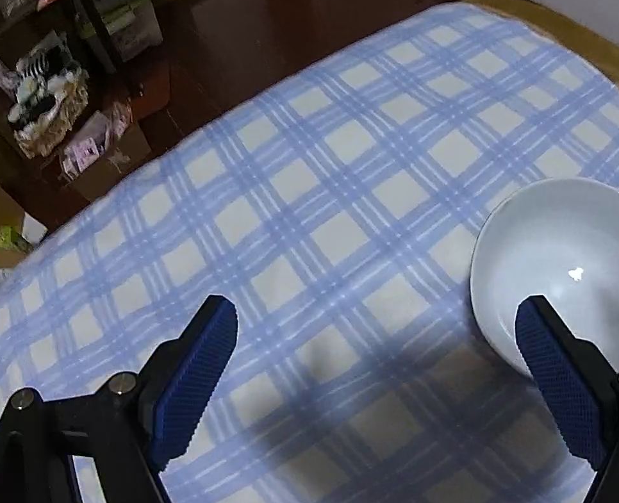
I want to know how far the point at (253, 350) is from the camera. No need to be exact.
Maybe 9 in.
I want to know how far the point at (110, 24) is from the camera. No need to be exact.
Maybe 41 in.
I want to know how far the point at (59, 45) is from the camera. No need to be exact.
Maybe 38 in.
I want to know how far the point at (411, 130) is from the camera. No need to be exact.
Maybe 11 in.
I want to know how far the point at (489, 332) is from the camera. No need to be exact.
Maybe 6 in.
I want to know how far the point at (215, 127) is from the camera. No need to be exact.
Maybe 13 in.
